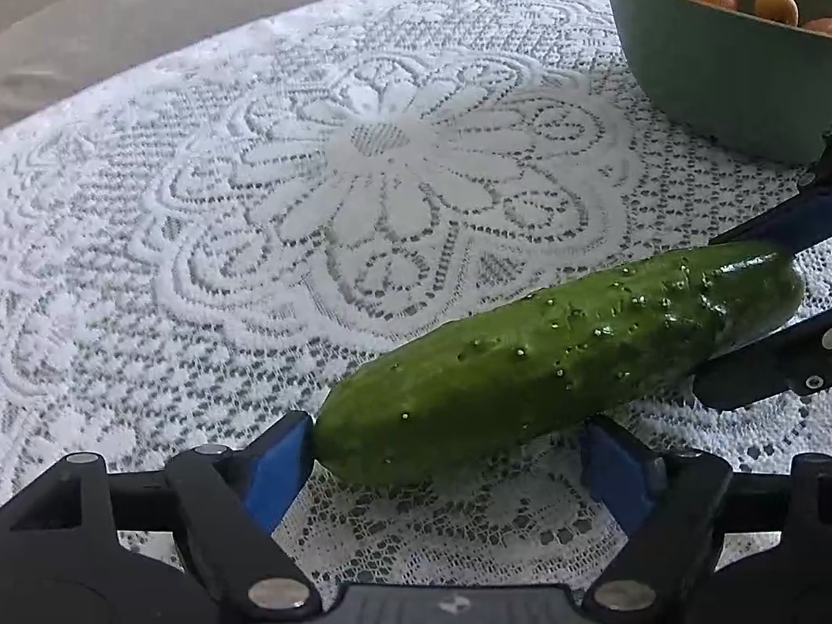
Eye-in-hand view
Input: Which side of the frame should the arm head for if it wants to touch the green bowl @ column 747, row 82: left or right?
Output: Right.
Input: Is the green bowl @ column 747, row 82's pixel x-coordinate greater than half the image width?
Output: Yes.
